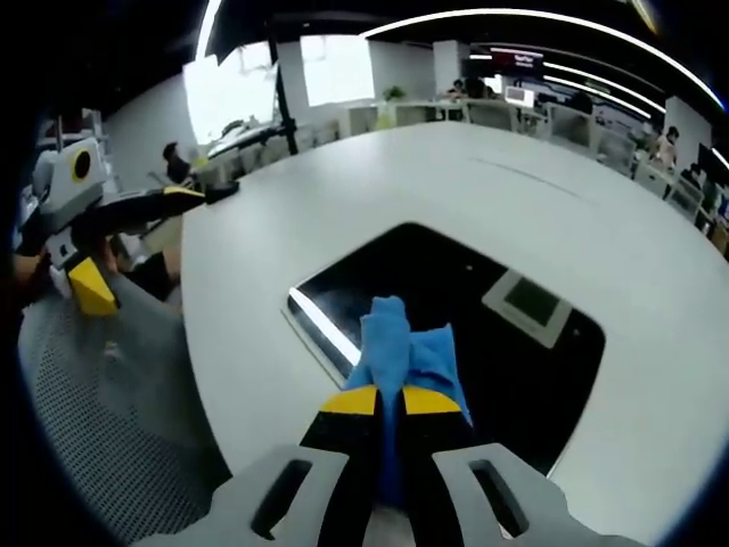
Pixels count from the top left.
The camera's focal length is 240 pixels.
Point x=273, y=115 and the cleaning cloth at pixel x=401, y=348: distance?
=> approximately 84.4 cm
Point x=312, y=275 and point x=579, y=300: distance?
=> approximately 24.7 cm
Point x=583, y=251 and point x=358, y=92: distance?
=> approximately 584.1 cm
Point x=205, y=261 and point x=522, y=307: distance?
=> approximately 36.4 cm
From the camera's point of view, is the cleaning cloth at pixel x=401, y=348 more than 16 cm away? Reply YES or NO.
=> NO
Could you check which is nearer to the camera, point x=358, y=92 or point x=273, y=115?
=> point x=273, y=115
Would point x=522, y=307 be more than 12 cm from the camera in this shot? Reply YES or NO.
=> YES
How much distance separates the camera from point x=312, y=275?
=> approximately 21.2 cm
